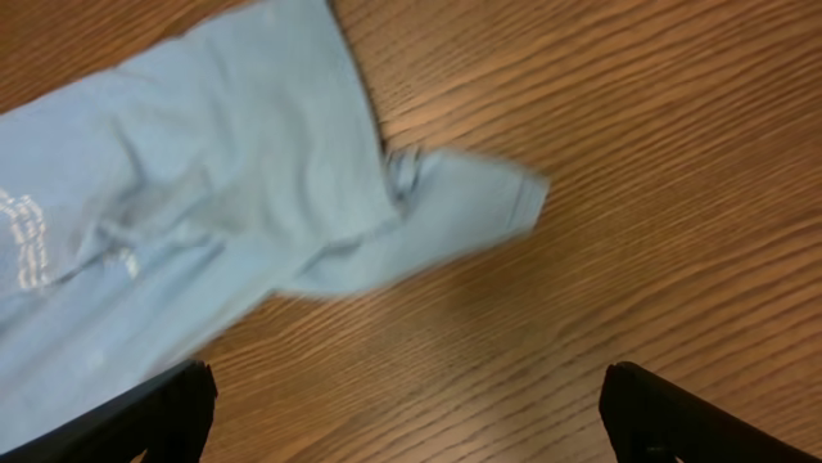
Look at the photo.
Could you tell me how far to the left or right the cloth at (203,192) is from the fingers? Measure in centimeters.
Roughly 13.5 centimeters left.
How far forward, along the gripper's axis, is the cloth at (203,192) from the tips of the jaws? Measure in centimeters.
I'd say 18.6 centimeters.
